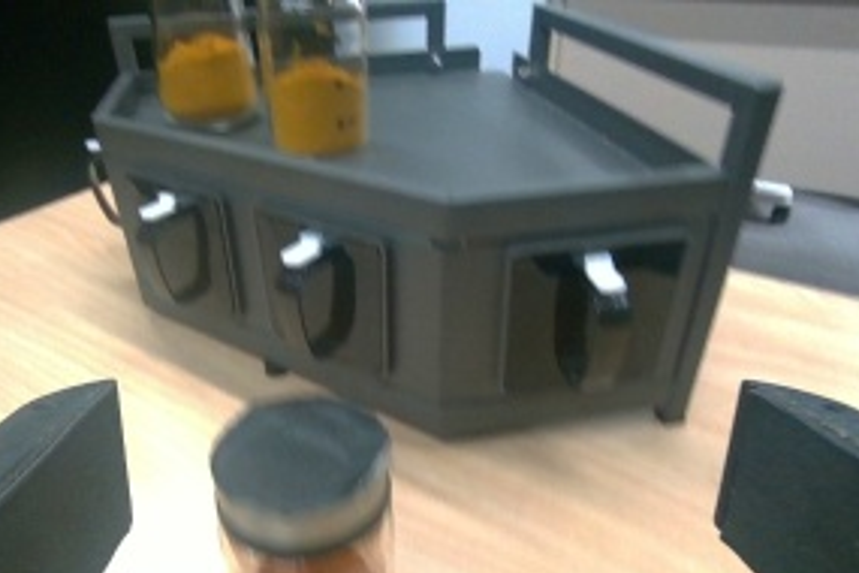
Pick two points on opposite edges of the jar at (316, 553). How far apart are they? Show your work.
True size ~ 5.2 cm
Edges: (229, 555), (391, 552)
Apparent size = sqrt((391 - 229)**2 + (555 - 552)**2) = 162 px
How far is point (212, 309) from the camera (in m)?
0.429
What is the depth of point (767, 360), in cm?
40.9
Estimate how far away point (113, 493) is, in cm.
9.1
